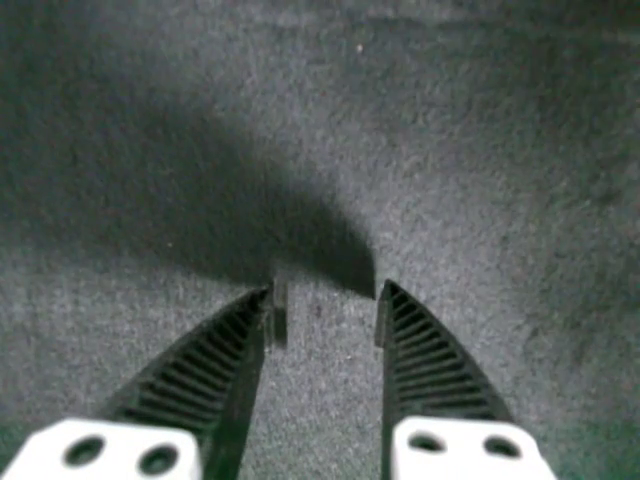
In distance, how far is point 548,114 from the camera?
11.6cm

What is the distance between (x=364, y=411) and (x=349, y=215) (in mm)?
62

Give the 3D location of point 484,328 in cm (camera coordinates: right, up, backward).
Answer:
(4.8, -2.6, -13.1)

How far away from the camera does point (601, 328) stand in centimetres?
13.1

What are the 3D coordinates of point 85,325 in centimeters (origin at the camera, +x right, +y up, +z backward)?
(-6.8, -2.5, -13.3)

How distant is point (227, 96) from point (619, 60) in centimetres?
9.9

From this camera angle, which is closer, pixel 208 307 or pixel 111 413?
pixel 111 413

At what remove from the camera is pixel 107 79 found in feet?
0.378

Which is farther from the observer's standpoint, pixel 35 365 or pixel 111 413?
pixel 35 365

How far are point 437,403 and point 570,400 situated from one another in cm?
7.6

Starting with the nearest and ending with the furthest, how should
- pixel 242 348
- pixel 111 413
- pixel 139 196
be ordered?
pixel 111 413
pixel 242 348
pixel 139 196

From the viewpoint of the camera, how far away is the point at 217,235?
4.93 inches

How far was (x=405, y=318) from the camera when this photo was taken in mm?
109

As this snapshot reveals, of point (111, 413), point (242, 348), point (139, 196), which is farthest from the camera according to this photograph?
point (139, 196)

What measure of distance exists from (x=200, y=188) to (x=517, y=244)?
0.088m

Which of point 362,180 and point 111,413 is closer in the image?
point 111,413

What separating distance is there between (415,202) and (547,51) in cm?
4.9

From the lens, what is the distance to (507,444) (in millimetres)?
75

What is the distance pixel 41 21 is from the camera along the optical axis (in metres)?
0.112

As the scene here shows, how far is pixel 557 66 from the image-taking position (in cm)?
11.3

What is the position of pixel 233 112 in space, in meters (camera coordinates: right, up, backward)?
(-0.022, 0.033, -0.117)

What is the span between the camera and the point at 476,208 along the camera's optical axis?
4.81 inches

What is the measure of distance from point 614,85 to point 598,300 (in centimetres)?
5.8
